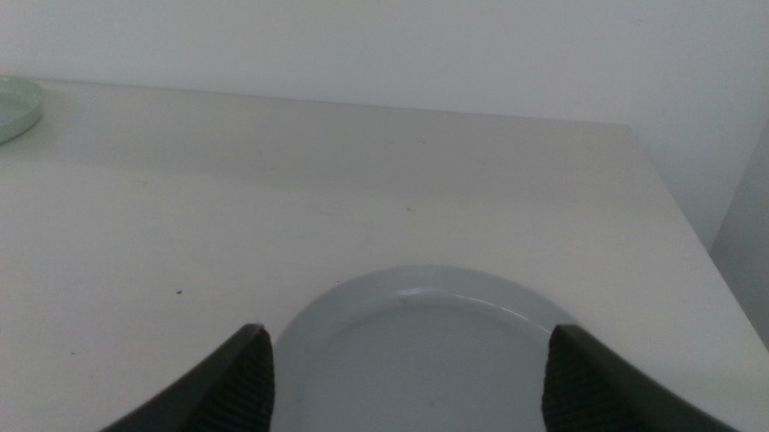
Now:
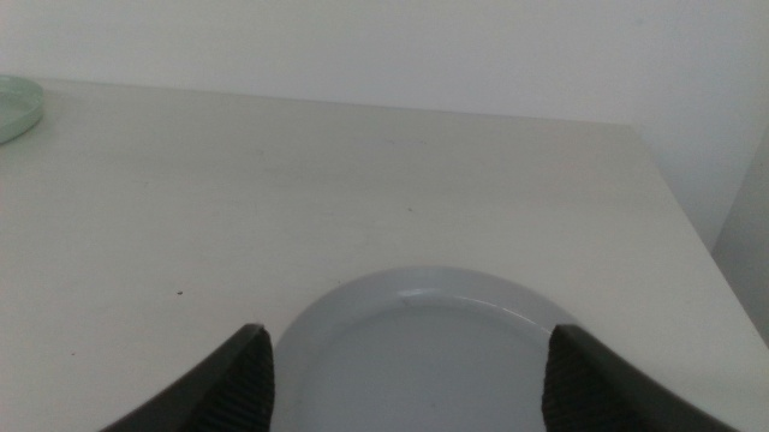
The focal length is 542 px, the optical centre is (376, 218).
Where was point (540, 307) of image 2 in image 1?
[539, 307]
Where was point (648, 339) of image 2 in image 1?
[647, 338]
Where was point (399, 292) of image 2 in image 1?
[398, 291]
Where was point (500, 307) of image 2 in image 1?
[499, 307]
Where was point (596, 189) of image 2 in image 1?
[595, 189]
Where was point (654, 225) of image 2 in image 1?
[653, 225]
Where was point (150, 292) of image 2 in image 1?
[149, 291]
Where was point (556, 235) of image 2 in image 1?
[556, 236]
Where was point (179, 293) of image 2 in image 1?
[178, 292]
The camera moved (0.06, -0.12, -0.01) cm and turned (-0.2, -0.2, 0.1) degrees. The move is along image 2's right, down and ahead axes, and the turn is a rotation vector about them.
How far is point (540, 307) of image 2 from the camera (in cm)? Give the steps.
Same point in image 1: (539, 307)
Lens distortion: small
Corrected for the turn = (539, 307) rotated by (0.2, 0.2, -0.1) degrees = (541, 305)
Parallax in y = 305 − 307 = -2 px, too small to triangulate
Estimated depth ≈ 32.8 cm
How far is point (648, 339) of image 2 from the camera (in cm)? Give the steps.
Same point in image 1: (647, 338)
Lens distortion: small
Corrected for the turn = (647, 338) rotated by (0.2, 0.2, -0.1) degrees = (649, 336)
Parallax in y = 336 − 339 = -3 px, too small to triangulate
Estimated depth ≈ 32.9 cm
